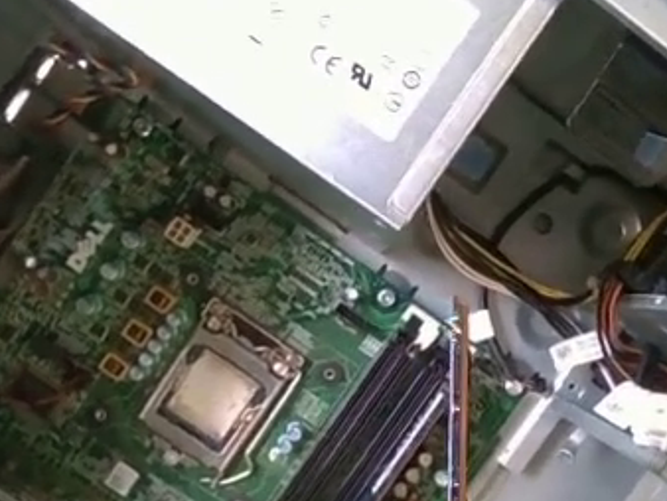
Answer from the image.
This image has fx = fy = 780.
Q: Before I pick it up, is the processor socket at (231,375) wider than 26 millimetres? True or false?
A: true
